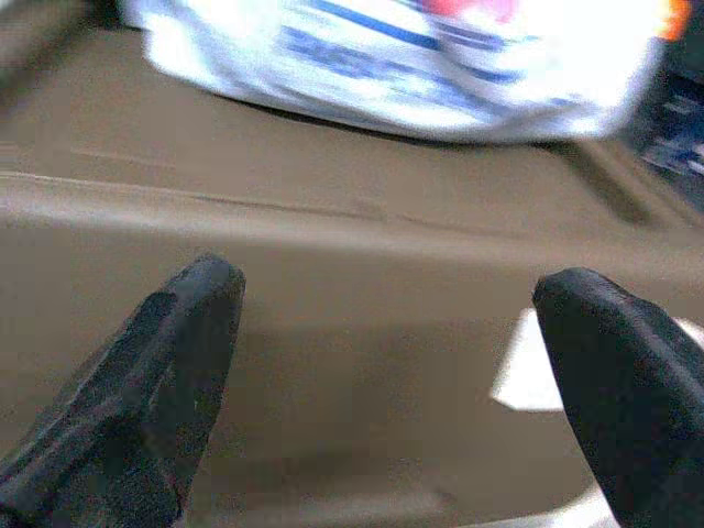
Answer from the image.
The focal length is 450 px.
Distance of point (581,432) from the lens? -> I'd say 8.3 centimeters.
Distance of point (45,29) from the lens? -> I'd say 23.5 centimeters.
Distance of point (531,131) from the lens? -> I'd say 26.2 centimeters.
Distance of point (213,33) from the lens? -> I'd say 21.3 centimeters.
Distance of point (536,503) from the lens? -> I'd say 25.1 centimeters.
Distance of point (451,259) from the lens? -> I'd say 15.8 centimeters.
